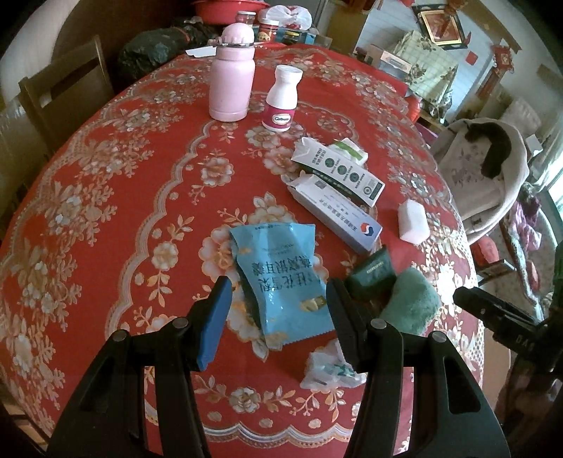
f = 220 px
### Please tell me the depth of the surface at (400, 305) as seen from the camera.
Approximately 0.169 metres.

### The surface at (215, 88) — depth?
Maybe 0.268 metres.

### Check whether the distance from the camera to the surface at (273, 304) exceeds 0.4 metres. Reply YES or NO.
NO

### How far does the surface at (432, 143) lie from the point of view of this shot?
Approximately 0.864 metres.

